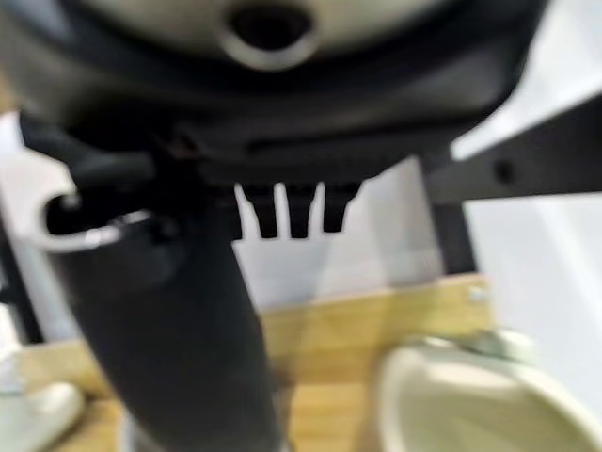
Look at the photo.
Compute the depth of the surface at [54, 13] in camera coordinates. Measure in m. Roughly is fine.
Maybe 0.04 m.

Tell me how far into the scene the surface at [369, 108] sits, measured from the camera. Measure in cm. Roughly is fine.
Looks like 5 cm.

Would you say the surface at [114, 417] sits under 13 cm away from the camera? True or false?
false

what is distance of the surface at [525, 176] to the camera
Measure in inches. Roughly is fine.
Estimated at 4 in.

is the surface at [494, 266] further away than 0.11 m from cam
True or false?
true

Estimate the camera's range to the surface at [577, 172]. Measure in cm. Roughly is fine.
The camera is 7 cm from the surface at [577, 172].

